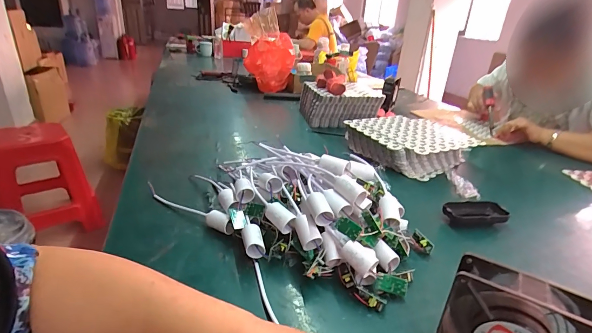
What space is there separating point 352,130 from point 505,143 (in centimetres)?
51.0

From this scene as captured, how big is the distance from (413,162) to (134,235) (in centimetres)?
59.7

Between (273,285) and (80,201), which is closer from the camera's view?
(273,285)

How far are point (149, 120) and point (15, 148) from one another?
100.7 cm

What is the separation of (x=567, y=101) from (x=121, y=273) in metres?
1.338

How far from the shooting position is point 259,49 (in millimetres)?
1474

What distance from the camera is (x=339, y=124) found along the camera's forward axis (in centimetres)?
109.9

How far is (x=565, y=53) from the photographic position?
1.038 metres

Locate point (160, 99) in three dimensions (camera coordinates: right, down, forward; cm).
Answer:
(-50.7, -25.3, 126.0)

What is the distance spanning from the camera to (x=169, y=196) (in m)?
0.618

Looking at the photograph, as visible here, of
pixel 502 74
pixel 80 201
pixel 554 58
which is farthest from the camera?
pixel 80 201

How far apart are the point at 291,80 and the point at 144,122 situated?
69.7cm

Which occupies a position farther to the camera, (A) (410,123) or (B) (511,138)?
(B) (511,138)

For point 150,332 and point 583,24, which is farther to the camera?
point 583,24

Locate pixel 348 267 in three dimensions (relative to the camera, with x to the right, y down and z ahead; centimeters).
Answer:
(7.1, 13.7, 45.3)

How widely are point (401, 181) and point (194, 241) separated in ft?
1.551

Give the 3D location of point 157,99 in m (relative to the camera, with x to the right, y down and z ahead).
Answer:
(-0.516, -0.251, 1.258)

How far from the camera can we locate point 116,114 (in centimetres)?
243.8

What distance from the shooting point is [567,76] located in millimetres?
1061

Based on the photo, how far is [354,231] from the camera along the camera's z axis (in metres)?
0.432

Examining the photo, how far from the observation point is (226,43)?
2.750m

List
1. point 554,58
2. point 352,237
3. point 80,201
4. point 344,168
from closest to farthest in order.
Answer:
point 352,237, point 344,168, point 554,58, point 80,201

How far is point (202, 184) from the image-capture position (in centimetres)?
66.0
